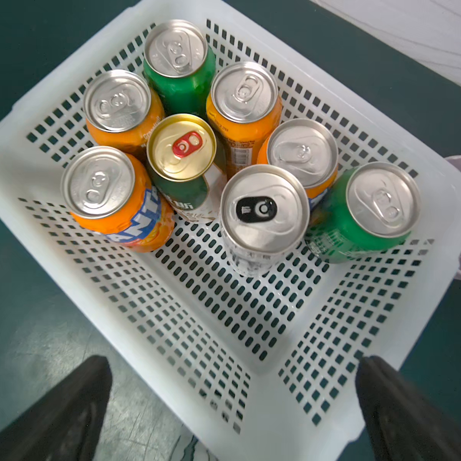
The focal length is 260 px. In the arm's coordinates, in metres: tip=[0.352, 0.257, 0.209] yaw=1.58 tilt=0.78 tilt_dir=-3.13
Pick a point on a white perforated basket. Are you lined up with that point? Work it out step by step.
White perforated basket: at (247, 351)
Spot straight below the gripper: (227, 335)
Offset right in the picture ~ 0.021 m
Offset up in the picture ~ -0.014 m
Picture right, in the arm's axes = (cos(yaw), sin(yaw)) = (cos(1.58), sin(1.58)) = (-0.009, 1.000)
Picture up, in the arm's axes = (-sin(yaw), cos(yaw)) = (-1.000, -0.009)
Move = offset right * picture right + offset up * picture up = 0.021 * (-0.009, 1.000) + (-0.014) * (-1.000, -0.009) = (0.014, 0.021) m
Goal = tip + move = (0.352, 0.257) + (0.014, 0.021) = (0.366, 0.278) m
Distance to move = sqrt(0.014**2 + 0.021**2) = 0.025 m
Lined up (within 0.02 m)? 0.025 >= 0.02, so no
